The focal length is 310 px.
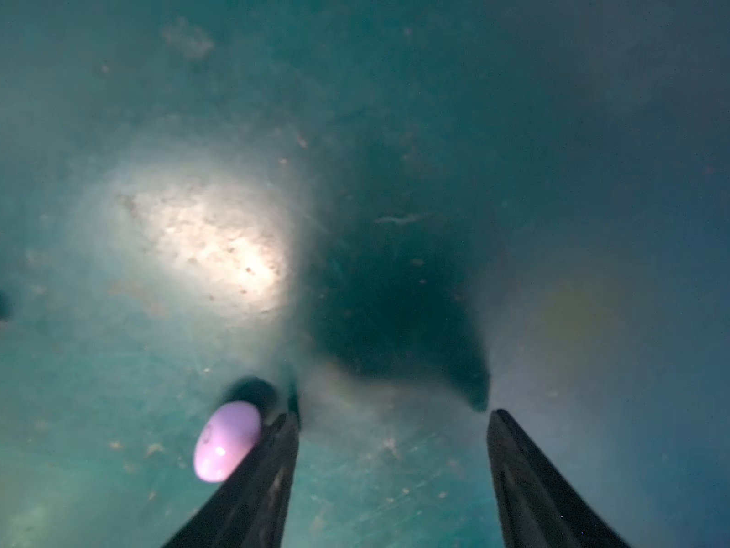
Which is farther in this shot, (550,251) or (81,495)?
(81,495)

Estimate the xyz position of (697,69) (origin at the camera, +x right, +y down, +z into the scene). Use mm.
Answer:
(76, -44, 62)

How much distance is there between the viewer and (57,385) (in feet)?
0.327

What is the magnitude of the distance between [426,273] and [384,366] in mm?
31

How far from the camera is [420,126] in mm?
69

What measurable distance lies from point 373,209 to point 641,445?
0.125m

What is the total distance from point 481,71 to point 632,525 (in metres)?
0.172

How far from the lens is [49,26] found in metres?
0.064

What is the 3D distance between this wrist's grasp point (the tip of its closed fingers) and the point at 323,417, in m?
0.020

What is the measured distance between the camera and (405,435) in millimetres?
106

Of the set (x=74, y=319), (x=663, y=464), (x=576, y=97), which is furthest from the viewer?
(x=663, y=464)

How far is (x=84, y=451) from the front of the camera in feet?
0.361

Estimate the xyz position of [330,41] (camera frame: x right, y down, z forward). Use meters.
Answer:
(-0.007, -0.046, 0.063)

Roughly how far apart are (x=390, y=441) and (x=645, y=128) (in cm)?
11.1

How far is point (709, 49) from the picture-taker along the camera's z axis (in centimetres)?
6.0

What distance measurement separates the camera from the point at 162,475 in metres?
0.114

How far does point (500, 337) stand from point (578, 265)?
29mm

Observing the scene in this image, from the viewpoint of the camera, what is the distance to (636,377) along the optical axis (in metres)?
0.096

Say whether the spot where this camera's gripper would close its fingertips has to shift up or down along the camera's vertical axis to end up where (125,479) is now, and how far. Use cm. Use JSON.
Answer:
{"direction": "down", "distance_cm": 2.1}

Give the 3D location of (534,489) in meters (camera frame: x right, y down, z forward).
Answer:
(0.039, 0.045, 0.071)

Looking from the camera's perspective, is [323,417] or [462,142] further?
[323,417]

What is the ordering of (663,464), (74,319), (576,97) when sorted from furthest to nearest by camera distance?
(663,464), (74,319), (576,97)

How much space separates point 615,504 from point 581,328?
83mm

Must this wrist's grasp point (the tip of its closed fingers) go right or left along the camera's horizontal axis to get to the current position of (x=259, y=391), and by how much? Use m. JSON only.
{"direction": "left", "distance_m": 0.038}

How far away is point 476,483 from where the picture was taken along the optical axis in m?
0.116

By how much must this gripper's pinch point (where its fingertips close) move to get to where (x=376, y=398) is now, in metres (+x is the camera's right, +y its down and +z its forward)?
(-0.002, -0.007, 0.003)

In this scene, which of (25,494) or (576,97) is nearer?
(576,97)
